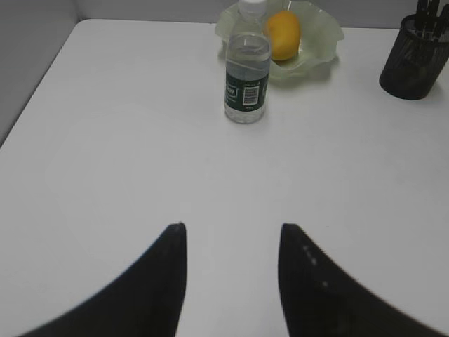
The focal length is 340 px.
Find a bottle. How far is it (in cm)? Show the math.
Position in the image: (248, 50)
Endpoints: (226, 61), (269, 62)
Span in pixels = sqrt((269 - 226)^2 + (62 - 61)^2) = 43 px
Actual span: about 5.5 cm
Depth = focal length * actual span / span in pixels = 340 * 5.5 / 43 = 43.5 cm
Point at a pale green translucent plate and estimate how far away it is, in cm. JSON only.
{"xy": [321, 31], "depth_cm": 61.2}
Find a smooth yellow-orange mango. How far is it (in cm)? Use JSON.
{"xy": [283, 27], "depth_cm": 58.0}
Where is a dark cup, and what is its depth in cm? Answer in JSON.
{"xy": [417, 60], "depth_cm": 49.6}
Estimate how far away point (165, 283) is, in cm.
8.8
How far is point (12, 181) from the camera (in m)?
0.423
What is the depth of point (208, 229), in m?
0.384
